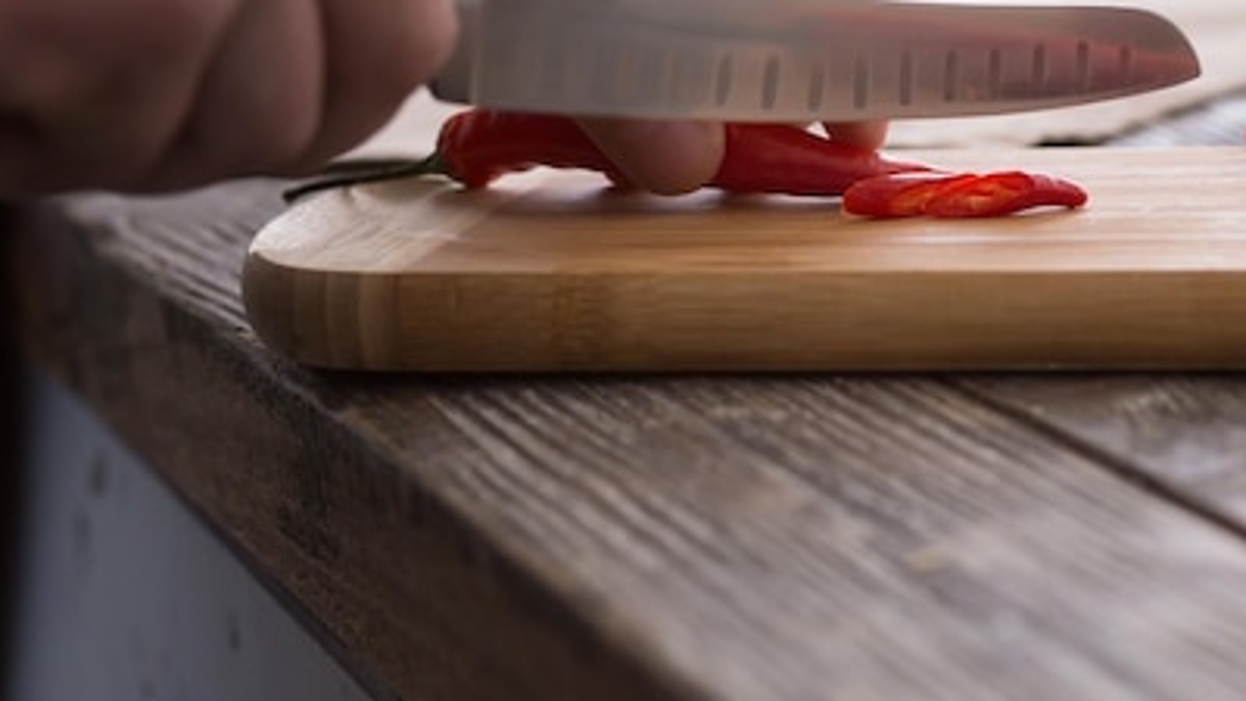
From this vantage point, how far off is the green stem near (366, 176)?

70.7 cm or so.

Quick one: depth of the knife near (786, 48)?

Somewhere near 66.6 cm.

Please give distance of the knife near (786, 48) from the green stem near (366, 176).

It's about 9.3 cm.

